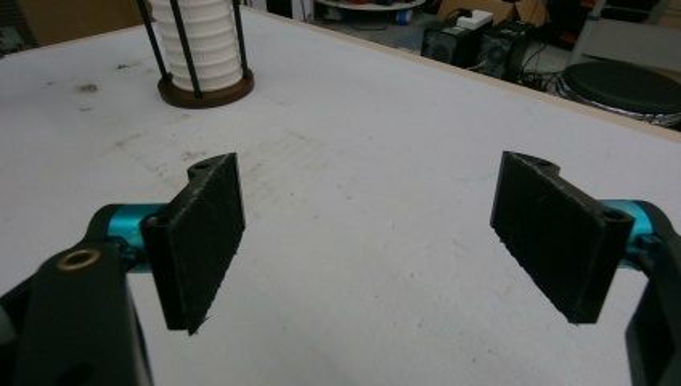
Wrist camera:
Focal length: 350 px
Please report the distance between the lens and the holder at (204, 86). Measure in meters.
0.375 m.
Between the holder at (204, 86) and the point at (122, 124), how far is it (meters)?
0.090 m.
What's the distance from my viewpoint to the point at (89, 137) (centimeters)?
32.9 cm.
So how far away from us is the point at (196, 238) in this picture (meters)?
0.082 m.
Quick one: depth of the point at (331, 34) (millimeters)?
568 mm.
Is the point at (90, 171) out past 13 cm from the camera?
Yes.
